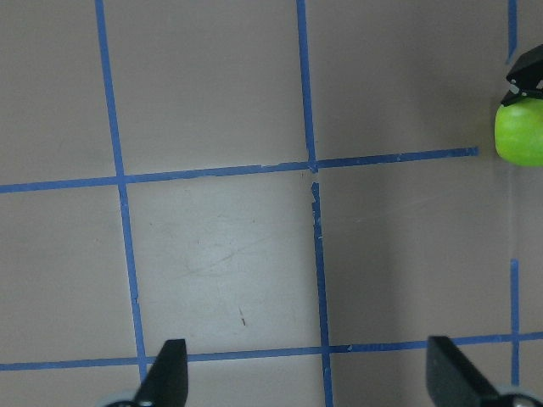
lateral/vertical alignment correction for the green apple at x=519, y=120
Give it in mm. Use a full sentence.
Answer: Before approaching the green apple at x=519, y=120, the arm must first move 240 millimeters to the right and 116 millimeters up.
The green apple at x=519, y=120: how far in front of the fingers, along the direction the hand points, in mm? Use a full sentence.
Answer: Along where the gripper points, the separation between its tips and the green apple at x=519, y=120 is 263 millimeters.
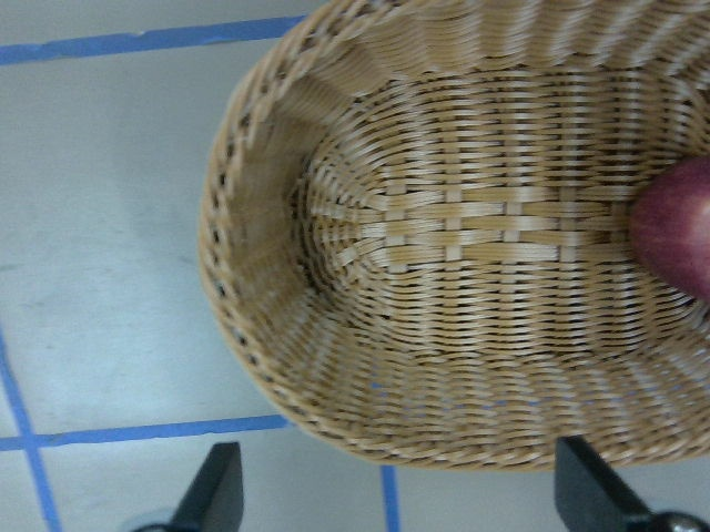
lateral/vertical alignment correction for the maroon apple at x=669, y=229
Give it in mm. Use a full sentence.
Answer: Before approaching the maroon apple at x=669, y=229, the arm must first move 151 millimeters to the right and 64 millimeters up.
The maroon apple at x=669, y=229: how far in front of the fingers, along the direction the hand points, in mm? Use a full sentence.
Answer: Along where the gripper points, the separation between its tips and the maroon apple at x=669, y=229 is 118 millimeters.
